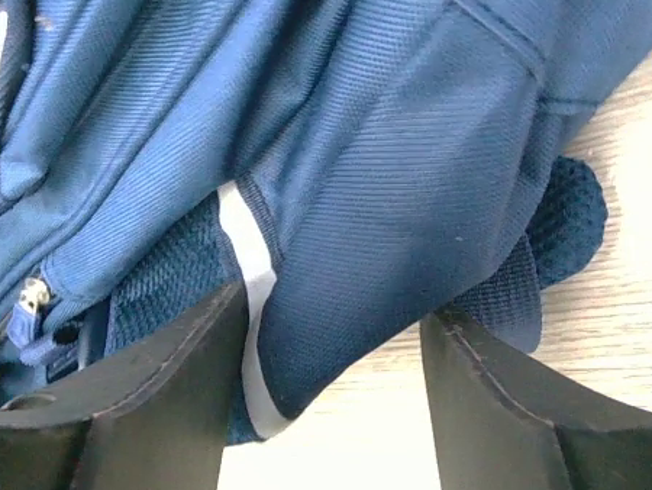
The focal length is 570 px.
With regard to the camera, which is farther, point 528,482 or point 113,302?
point 113,302

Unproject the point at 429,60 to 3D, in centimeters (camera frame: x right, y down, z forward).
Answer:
(1.8, -3.3, 10.0)

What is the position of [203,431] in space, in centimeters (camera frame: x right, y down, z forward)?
(-2.4, 3.7, 11.4)

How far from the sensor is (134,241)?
0.141 m

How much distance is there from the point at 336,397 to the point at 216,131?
0.418ft

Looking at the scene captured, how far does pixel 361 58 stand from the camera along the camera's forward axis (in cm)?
10.6

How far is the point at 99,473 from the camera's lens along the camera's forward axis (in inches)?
2.56

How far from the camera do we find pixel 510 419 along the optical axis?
0.075 meters

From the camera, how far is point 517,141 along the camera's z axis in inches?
4.27

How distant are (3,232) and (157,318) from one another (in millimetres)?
59

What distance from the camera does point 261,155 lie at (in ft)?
0.423

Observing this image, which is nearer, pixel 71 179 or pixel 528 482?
pixel 528 482

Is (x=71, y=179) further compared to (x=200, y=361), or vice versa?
(x=71, y=179)

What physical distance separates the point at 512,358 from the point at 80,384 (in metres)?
0.070

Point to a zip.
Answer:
(34, 296)

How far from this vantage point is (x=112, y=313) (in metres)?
0.158

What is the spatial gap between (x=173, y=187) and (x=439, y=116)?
62 millimetres

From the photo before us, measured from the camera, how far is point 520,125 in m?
0.107
